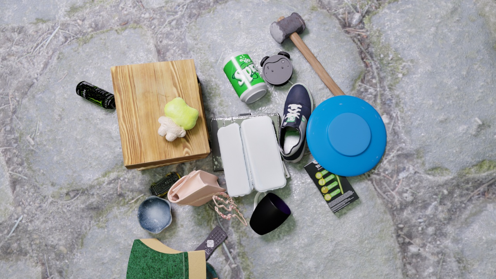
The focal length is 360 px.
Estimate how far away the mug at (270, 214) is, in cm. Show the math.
Opposite edges: (283, 200), (253, 230)
True span ≈ 11.7 cm
Span in pixels = √((283 − 253)² + (230 − 200)²) = 42 px
Depth = focal length × true span ÷ span in pixels = 360 × 11.7 ÷ 42 = 100.3 cm
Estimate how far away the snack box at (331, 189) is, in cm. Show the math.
Opposite edges: (314, 160), (344, 207)
True span ≈ 15.2 cm
Span in pixels = √((344 − 314)² + (207 − 160)²) = 56 px
Depth = focal length × true span ÷ span in pixels = 360 × 15.2 ÷ 56 = 97.7 cm
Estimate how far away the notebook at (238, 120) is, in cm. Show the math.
Opposite edges: (210, 139), (278, 139)
True span ≈ 20.0 cm
Span in pixels = 278 − 210 = 68 px
Depth = focal length × true span ÷ span in pixels = 360 × 20.0 ÷ 68 = 105.9 cm
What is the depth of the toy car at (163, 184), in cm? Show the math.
Opposite edges: (174, 171), (153, 195)
True span ≈ 9.6 cm
Span in pixels = √((174 − 153)² + (195 − 171)²) = 32 px
Depth = focal length × true span ÷ span in pixels = 360 × 9.6 ÷ 32 = 108.0 cm
